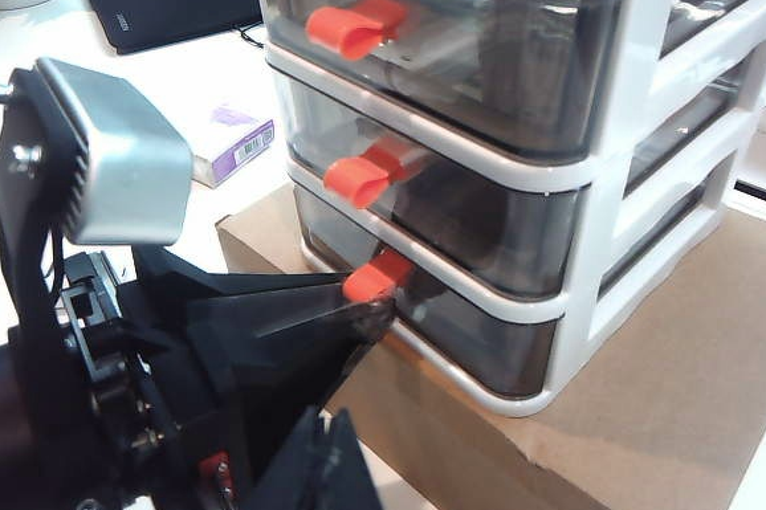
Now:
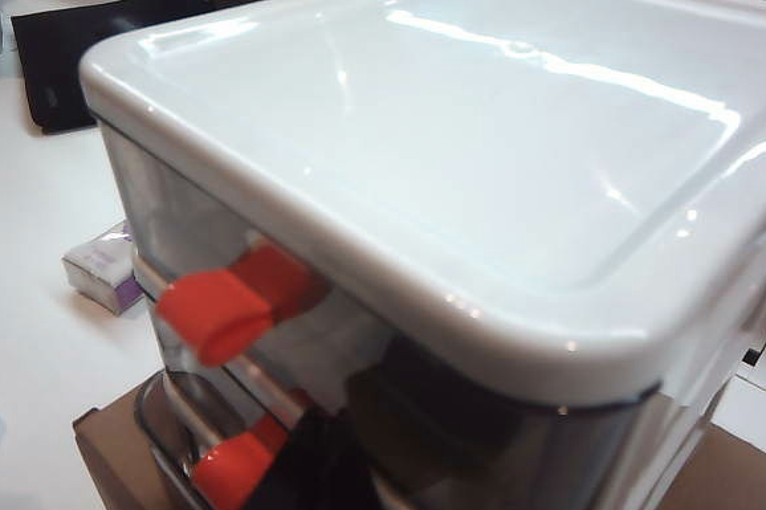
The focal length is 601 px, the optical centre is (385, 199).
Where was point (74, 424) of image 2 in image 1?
[216, 224]
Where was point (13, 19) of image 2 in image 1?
out of view
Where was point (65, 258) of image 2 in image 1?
hidden
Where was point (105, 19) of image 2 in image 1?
out of view
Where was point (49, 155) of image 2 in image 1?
[129, 72]
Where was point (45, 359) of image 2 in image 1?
hidden
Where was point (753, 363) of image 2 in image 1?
out of view
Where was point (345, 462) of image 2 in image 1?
on the gripper
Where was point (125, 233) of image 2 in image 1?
[212, 122]
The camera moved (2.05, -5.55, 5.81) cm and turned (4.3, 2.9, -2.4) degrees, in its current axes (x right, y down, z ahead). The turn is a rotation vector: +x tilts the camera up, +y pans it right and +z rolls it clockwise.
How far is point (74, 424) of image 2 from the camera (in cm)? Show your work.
Match in image 1: (216, 224)
Lens distortion: small
Corrected for the turn = (216, 224) rotated by (-4.3, -2.9, 2.4) degrees = (180, 262)
Disparity in y = 262 − 424 = -162 px
Pixels from centre = 262 − 199 = 63 px
Depth = (focal length × move down − pixels from centre × move ahead) ÷ disparity = (601 × (-5.55) − 63 × 5.81) ÷ (-162) = (-3335.55 − 366.03) ÷ (-162) = -3701.58 ÷ (-162) = 22.8 cm
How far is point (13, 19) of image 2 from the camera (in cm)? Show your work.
Match in image 1: out of view, so can't triangulate
Depth ≈ 80.5 cm
